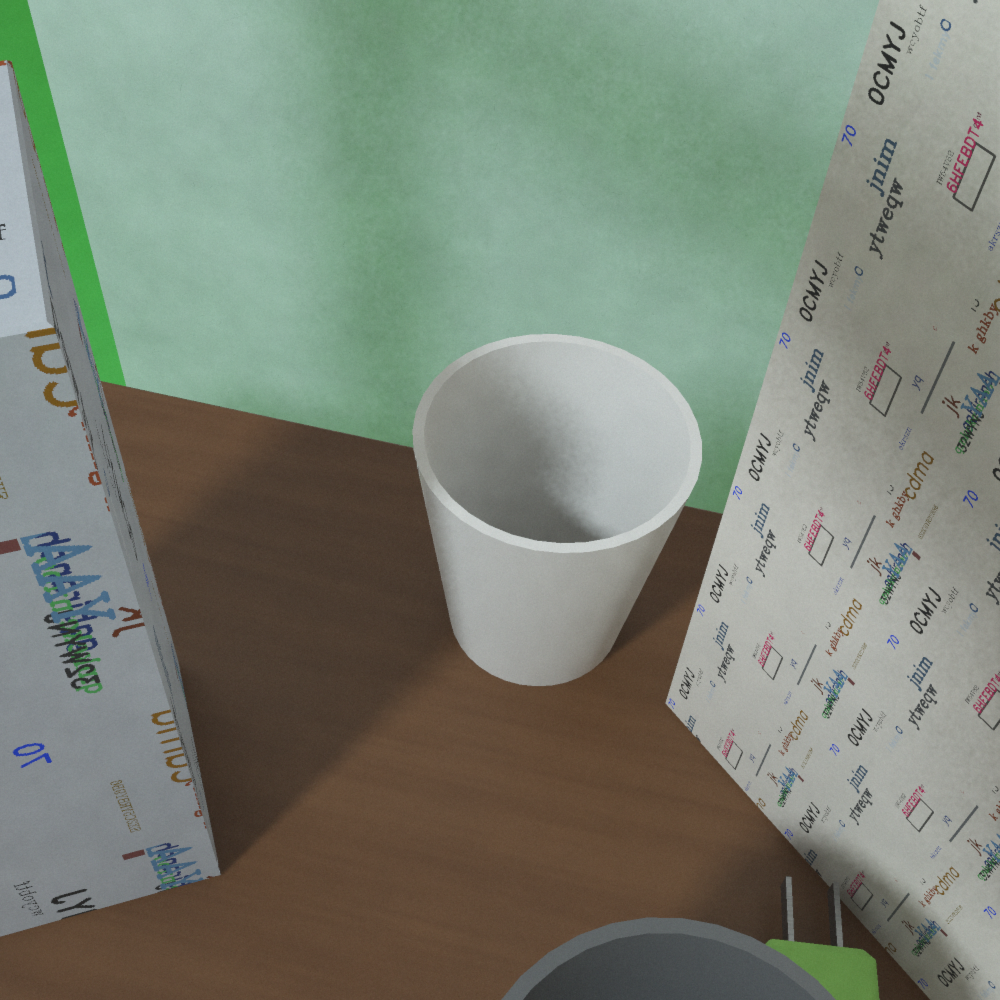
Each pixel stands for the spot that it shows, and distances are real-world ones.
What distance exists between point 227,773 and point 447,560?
0.294ft

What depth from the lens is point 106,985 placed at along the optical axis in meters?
0.33

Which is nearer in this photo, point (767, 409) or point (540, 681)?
point (767, 409)

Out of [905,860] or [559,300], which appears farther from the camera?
[559,300]

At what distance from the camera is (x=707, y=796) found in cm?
36.9

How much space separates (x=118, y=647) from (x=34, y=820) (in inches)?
2.67

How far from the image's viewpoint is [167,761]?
29.2 centimetres

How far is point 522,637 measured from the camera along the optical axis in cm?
36.0

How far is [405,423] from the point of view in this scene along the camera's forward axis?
0.96 m

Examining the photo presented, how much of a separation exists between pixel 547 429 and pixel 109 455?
0.16 m

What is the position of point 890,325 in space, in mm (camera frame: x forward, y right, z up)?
(238, 73, 32)

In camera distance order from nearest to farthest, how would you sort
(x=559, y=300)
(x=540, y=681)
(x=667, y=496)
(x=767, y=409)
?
(x=767, y=409), (x=667, y=496), (x=540, y=681), (x=559, y=300)

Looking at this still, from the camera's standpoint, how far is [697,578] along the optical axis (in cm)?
41.7

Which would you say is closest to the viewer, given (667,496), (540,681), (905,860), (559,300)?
(905,860)

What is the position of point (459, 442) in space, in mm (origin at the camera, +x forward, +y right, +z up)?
(370, -12, 17)

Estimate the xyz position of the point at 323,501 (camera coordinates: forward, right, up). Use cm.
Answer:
(42.9, -5.9, -0.1)

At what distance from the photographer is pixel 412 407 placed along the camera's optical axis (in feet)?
3.11

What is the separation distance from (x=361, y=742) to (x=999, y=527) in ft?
0.66

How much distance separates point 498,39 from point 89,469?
55.0cm

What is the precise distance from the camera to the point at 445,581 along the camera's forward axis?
0.37m

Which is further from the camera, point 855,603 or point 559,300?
point 559,300

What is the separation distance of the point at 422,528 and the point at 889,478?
0.20 meters

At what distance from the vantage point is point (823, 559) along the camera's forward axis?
28.8cm
